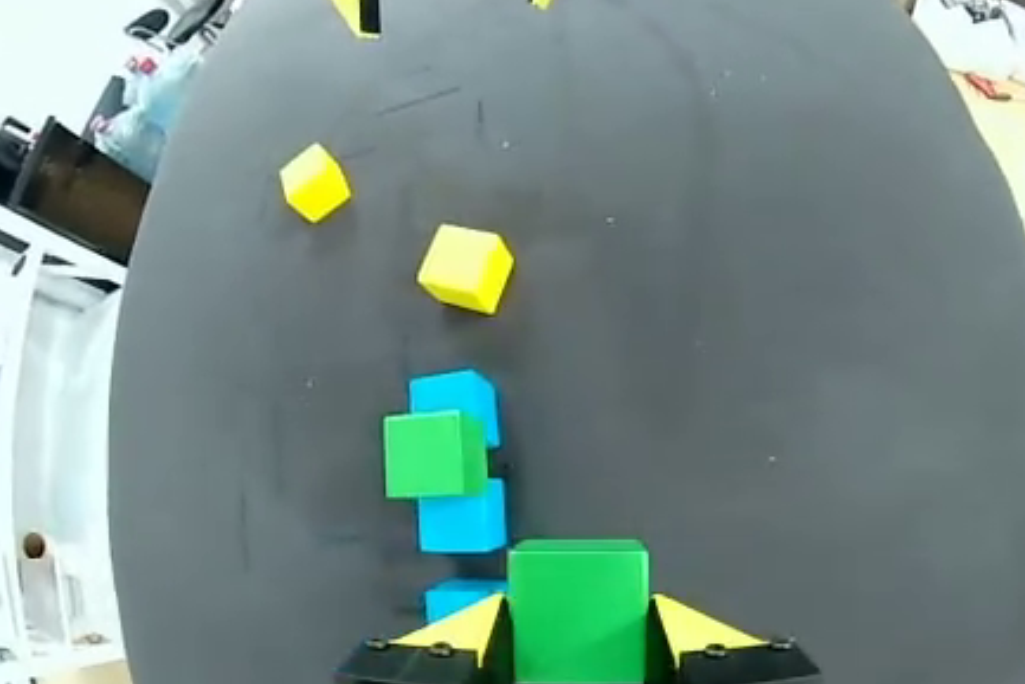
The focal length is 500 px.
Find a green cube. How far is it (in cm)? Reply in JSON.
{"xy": [436, 450], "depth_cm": 16.9}
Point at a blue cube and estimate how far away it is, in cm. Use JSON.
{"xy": [467, 391], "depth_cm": 20.1}
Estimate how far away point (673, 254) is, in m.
0.231
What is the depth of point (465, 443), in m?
0.173
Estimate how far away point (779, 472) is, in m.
0.209
